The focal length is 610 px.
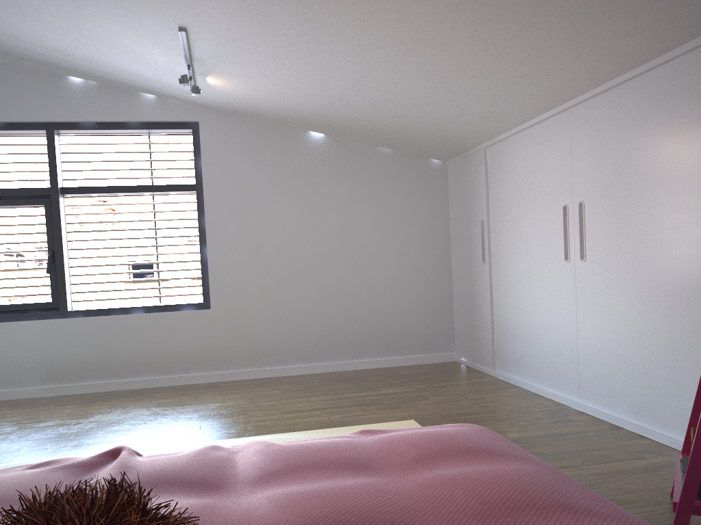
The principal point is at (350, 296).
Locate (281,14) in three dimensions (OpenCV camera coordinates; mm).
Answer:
(-333, -1363, 2936)

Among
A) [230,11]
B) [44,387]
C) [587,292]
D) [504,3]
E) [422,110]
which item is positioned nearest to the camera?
[504,3]

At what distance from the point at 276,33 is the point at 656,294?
2306mm

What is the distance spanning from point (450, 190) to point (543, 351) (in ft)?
6.24

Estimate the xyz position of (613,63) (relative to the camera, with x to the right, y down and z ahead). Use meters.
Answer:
(1.23, -1.09, 2.84)

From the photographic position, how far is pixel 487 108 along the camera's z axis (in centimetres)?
375

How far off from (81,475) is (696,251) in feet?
8.16

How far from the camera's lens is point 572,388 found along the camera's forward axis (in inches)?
142

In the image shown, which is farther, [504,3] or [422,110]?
[422,110]

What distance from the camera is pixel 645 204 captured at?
289 cm

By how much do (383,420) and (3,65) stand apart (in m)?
3.89

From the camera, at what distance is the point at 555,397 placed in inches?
147

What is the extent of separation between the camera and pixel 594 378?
3379 millimetres

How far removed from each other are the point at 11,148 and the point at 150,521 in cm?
522

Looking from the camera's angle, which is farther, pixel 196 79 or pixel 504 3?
pixel 196 79

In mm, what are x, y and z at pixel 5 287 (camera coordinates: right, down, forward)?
(-2732, -66, 4804)

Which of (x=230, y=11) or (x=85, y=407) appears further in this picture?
(x=85, y=407)

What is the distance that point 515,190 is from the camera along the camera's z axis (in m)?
4.16

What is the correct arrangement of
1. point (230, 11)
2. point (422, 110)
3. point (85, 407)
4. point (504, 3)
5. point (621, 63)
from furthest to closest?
point (85, 407)
point (422, 110)
point (230, 11)
point (621, 63)
point (504, 3)

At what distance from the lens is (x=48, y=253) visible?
4814 mm

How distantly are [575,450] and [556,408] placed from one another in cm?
79

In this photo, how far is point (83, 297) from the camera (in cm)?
492

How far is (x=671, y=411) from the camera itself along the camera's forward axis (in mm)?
2801
